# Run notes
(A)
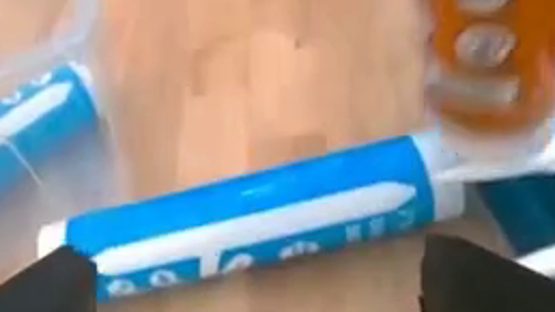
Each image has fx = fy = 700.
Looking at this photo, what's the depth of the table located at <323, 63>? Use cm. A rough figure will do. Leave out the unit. 49
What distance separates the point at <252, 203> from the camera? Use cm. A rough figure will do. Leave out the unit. 36
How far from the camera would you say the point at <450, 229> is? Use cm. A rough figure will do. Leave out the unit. 38
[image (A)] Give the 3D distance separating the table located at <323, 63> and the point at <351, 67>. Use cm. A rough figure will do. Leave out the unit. 2
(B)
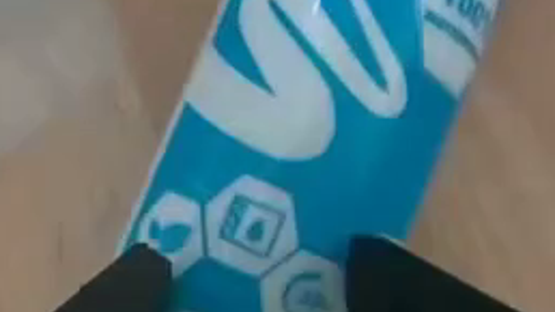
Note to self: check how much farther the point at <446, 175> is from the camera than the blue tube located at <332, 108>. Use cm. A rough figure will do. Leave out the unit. 5
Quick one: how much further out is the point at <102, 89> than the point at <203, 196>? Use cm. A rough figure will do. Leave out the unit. 5
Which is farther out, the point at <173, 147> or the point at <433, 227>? point at <433, 227>
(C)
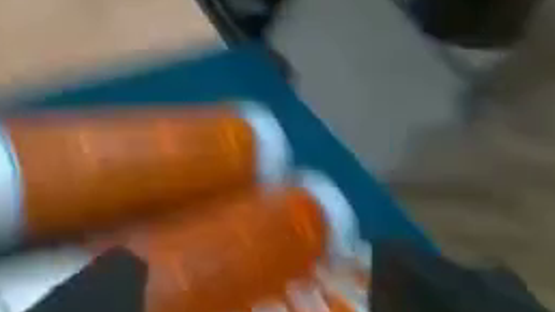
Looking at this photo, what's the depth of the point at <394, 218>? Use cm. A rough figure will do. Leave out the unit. 32
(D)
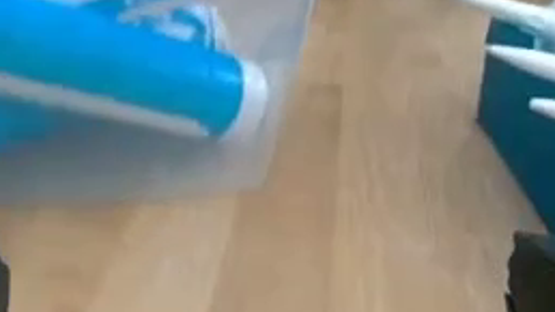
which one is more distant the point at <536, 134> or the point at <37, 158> point at <536, 134>
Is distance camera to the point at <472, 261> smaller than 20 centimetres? no
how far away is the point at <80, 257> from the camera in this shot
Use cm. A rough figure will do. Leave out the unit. 30
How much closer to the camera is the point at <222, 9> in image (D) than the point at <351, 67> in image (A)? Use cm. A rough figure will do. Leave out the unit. 19
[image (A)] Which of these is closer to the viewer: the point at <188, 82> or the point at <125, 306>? point at <125, 306>
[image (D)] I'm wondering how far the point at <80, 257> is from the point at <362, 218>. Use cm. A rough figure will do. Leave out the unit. 14
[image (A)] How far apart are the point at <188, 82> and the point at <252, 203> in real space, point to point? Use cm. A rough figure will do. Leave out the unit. 16
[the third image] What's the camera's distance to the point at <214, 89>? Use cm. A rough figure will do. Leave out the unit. 32
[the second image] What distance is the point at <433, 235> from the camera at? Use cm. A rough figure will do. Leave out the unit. 15
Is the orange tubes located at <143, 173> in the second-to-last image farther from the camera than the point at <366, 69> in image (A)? no
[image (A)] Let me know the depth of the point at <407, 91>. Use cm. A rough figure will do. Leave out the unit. 46
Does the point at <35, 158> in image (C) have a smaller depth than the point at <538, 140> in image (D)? yes
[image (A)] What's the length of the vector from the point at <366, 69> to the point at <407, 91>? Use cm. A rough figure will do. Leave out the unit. 3
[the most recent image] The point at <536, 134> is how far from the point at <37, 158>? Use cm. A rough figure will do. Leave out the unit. 25
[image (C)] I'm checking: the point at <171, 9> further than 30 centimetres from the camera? yes
